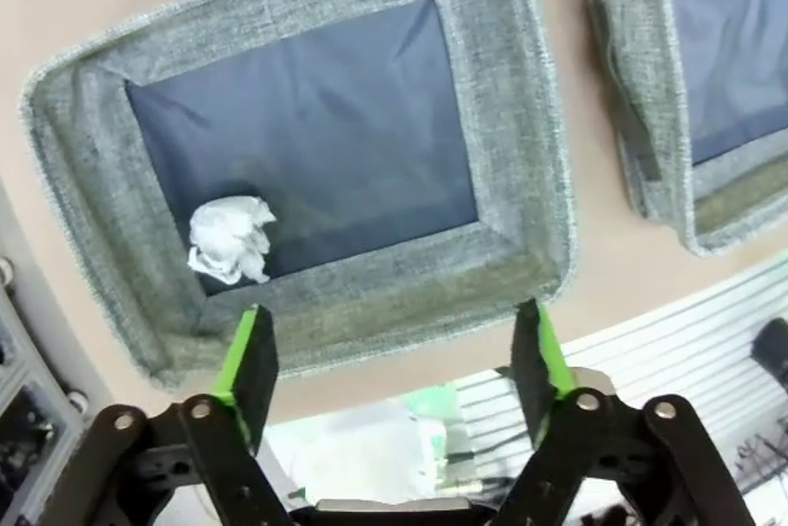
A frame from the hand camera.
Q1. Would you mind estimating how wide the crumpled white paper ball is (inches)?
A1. 2.1

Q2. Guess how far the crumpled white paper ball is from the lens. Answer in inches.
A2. 12.5

